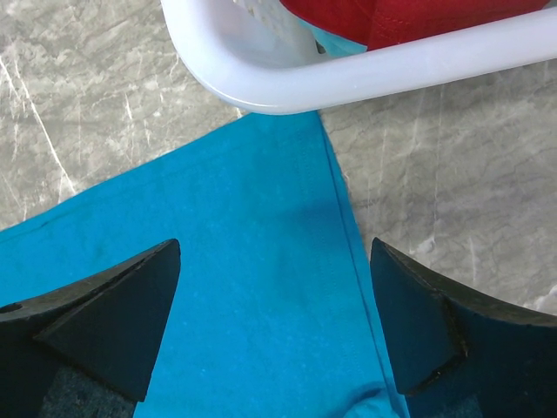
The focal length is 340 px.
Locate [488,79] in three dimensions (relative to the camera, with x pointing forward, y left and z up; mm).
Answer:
(191, -115, 72)

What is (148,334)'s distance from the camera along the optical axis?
11.6 centimetres

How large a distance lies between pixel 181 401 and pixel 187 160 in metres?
0.167

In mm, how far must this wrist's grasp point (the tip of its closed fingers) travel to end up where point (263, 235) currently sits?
70

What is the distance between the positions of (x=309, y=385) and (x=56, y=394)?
18.1 centimetres

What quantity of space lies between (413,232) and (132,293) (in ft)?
0.526

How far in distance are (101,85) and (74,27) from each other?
0.042m

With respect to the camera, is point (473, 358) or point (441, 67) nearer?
point (473, 358)

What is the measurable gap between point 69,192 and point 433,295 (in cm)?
24.4

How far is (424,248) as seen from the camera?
0.205 metres

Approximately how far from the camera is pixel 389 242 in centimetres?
20.8

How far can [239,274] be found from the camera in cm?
22.4

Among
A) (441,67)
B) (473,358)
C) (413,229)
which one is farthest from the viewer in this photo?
(413,229)

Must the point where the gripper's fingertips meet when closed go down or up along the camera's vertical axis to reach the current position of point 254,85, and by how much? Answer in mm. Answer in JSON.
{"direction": "up", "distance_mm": 56}

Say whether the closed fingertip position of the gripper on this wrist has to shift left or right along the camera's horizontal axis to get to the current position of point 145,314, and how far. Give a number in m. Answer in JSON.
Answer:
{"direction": "left", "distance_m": 0.041}

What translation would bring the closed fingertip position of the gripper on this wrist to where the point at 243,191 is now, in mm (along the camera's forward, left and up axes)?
(69, 21, 29)

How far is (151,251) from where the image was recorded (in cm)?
12.8

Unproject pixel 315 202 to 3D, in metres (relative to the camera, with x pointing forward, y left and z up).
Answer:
(0.212, -0.019, 0.003)

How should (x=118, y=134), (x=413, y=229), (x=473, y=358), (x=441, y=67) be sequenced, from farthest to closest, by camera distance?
(x=118, y=134) → (x=413, y=229) → (x=441, y=67) → (x=473, y=358)

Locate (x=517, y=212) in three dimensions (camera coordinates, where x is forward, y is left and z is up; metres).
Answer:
(0.196, -0.134, -0.003)

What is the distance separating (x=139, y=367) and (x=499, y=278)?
0.644 feet

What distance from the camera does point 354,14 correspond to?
15.8 cm

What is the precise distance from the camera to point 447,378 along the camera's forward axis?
0.077m

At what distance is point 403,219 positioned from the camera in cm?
20.6

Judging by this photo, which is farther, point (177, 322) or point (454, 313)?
point (177, 322)

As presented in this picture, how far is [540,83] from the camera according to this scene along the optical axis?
7.40 inches
